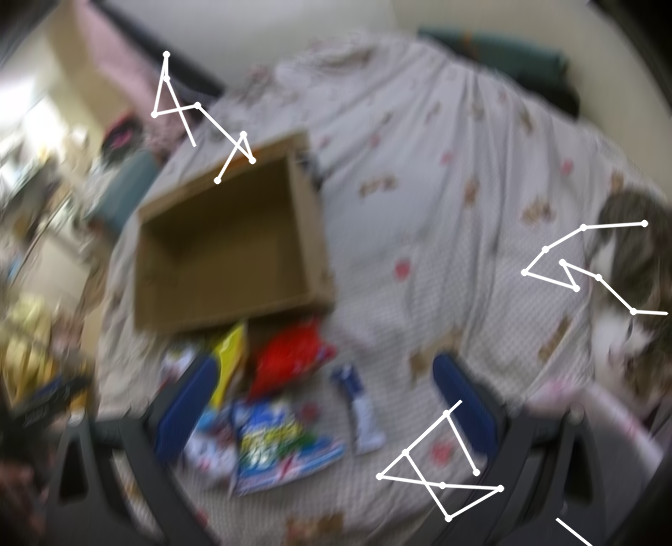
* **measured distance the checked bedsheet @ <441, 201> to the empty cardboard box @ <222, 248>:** 35.0 centimetres.
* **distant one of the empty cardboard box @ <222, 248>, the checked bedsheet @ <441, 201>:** The empty cardboard box.
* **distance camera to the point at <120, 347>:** 41.3 centimetres.
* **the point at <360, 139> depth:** 49.5 centimetres.
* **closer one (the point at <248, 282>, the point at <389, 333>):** The point at <389, 333>.
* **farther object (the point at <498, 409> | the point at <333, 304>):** The point at <333, 304>.
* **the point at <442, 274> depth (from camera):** 28.1 centimetres.
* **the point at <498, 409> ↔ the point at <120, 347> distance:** 61.7 centimetres.
